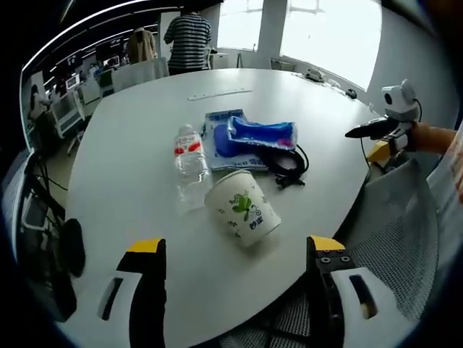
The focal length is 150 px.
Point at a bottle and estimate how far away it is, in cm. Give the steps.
Position in the image: (193, 173)
Edges: (177, 169), (208, 166)
Size in pixels = sqrt((208 - 177)^2 + (169 - 166)^2) = 31 px
Actual size: about 4.6 cm
Distance = focal length * actual size / size in pixels = 150 * 4.6 / 31 = 22.3 cm
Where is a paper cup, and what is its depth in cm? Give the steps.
Position in the image: (235, 199)
Edges: (220, 180), (264, 235)
Size in pixels = sqrt((264 - 220)^2 + (235 - 180)^2) = 70 px
Actual size: about 8.0 cm
Distance = focal length * actual size / size in pixels = 150 * 8.0 / 70 = 17.1 cm
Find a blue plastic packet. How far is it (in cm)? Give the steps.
Position in the image: (278, 135)
Edges: (227, 129), (296, 137)
Size in pixels = sqrt((296 - 227)^2 + (137 - 129)^2) = 69 px
Actual size: about 13.7 cm
Distance = focal length * actual size / size in pixels = 150 * 13.7 / 69 = 29.8 cm
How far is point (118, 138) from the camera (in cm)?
32.6
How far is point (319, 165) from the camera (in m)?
0.309
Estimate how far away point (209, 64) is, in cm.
274.7
